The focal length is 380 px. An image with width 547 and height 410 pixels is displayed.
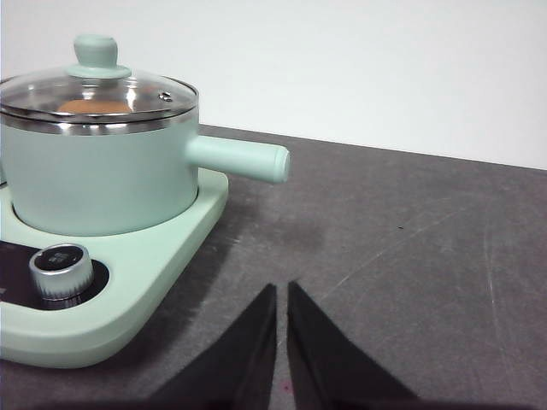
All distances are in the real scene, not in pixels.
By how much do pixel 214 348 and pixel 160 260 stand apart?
0.208 m

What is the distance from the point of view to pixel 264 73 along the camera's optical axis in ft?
2.354

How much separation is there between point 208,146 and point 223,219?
0.142 m

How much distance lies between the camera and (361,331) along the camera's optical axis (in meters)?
0.308

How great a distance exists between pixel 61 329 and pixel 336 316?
200 mm

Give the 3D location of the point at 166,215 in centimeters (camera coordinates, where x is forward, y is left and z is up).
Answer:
(32.1, 9.5, -1.0)

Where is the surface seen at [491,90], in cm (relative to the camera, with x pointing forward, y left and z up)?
(66.4, -36.2, 19.5)

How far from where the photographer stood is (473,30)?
0.631 meters

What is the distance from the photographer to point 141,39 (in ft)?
2.384

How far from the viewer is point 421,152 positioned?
28.70 inches

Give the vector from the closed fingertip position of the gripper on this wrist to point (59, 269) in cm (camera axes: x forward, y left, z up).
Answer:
(10.6, 13.2, -0.9)

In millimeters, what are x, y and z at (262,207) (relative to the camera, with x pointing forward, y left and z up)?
(480, 22, -4)

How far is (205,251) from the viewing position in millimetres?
385

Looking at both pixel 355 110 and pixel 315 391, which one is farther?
pixel 355 110

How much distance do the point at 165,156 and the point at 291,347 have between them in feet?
0.732

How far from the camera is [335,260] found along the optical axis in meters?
0.393

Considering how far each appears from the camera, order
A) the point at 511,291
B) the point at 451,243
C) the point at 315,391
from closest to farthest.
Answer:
the point at 315,391
the point at 511,291
the point at 451,243

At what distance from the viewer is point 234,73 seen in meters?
0.727

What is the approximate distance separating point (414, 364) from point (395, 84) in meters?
0.531

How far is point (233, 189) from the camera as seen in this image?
51.7 centimetres

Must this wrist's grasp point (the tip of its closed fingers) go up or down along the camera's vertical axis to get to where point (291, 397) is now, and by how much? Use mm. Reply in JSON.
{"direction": "down", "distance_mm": 97}

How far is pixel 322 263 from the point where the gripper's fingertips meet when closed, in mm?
267

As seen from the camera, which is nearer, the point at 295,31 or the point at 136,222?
the point at 136,222

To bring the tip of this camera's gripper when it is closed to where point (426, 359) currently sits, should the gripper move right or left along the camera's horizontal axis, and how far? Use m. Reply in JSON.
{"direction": "right", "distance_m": 0.108}

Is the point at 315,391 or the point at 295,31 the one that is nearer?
the point at 315,391

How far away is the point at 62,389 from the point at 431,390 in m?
0.242

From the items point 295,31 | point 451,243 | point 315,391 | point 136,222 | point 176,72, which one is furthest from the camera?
point 176,72
